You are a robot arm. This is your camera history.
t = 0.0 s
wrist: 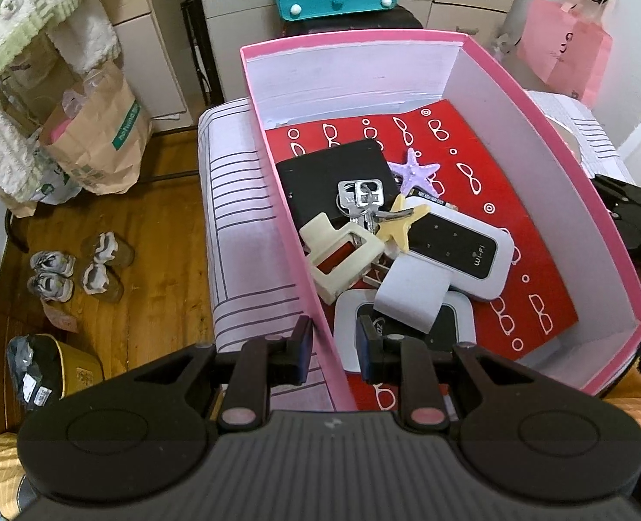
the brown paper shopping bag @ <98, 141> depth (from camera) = 675 millimeters
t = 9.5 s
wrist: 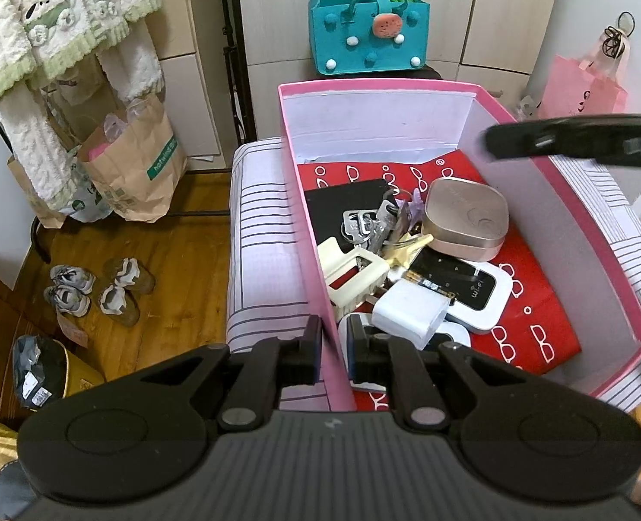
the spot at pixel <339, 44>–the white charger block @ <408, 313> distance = 708 millimeters
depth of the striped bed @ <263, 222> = 299 millimeters
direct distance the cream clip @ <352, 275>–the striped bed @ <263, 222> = 108 millimeters
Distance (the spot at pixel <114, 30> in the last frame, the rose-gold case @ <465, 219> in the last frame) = 881 millimeters
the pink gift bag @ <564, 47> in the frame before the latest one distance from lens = 567 millimeters
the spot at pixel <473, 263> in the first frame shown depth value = 217 millimeters
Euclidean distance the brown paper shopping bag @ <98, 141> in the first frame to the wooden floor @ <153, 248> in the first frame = 400 millimeters
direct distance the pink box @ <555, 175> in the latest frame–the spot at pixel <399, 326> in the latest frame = 176 millimeters
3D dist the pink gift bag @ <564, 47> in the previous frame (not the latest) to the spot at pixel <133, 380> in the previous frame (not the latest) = 1098 millimeters
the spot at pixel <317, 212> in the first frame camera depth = 233 millimeters
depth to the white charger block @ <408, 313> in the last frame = 205 millimeters
